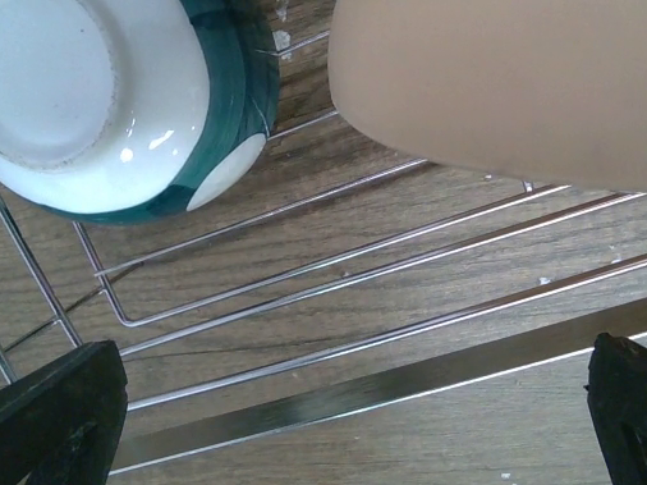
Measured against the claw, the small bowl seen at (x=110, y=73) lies left.
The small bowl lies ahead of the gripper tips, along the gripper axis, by 7 centimetres.
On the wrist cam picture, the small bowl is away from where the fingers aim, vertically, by 4 centimetres up.
